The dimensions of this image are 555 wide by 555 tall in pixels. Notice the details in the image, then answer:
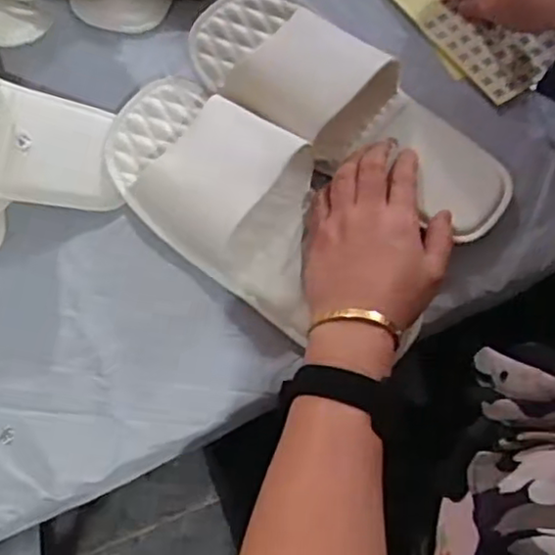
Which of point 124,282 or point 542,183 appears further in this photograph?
point 542,183

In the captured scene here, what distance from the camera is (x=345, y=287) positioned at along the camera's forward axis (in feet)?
1.50

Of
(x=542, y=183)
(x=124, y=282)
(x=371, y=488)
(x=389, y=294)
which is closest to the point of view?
(x=371, y=488)

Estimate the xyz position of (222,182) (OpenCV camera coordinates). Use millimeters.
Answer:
(-40, -70, 493)

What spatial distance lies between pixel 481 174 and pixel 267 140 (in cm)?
16.7

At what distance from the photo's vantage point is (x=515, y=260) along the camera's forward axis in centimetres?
52.7

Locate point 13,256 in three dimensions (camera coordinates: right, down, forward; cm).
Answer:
(-19.8, -1.5, 49.5)

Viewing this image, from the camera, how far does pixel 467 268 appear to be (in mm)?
520

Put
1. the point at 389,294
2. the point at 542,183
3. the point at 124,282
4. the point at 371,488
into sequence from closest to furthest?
the point at 371,488, the point at 389,294, the point at 124,282, the point at 542,183

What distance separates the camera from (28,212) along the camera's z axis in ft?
1.62

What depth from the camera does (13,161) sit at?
477mm

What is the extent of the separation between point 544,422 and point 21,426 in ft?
1.08

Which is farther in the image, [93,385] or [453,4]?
[453,4]

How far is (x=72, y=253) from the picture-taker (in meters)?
0.50

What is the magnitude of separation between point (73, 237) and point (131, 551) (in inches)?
28.53

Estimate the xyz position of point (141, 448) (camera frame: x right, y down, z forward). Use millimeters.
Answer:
(-94, 118, 466)

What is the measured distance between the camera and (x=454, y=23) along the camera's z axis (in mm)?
584

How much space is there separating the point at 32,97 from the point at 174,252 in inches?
6.29

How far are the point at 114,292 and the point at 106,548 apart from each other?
2.322ft

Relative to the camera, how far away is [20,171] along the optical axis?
0.48 meters

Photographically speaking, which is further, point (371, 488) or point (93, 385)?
point (93, 385)

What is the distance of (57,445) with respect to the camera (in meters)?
0.46

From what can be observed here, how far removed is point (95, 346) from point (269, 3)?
0.30 metres
